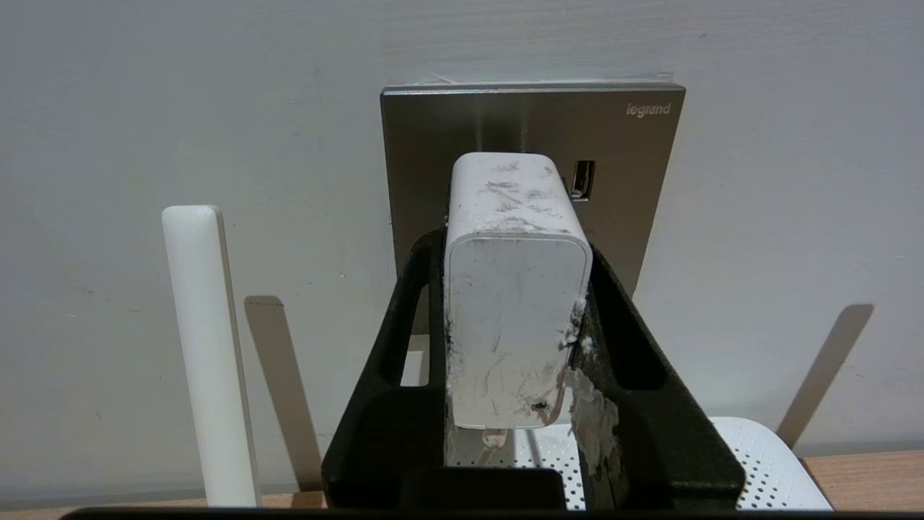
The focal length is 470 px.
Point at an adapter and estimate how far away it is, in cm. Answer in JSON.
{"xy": [514, 289], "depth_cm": 10.2}
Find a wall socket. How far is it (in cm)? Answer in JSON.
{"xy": [530, 126], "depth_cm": 14.0}
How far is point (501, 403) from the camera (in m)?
0.12
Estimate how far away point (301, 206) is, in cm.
15.8
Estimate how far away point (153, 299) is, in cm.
17.4
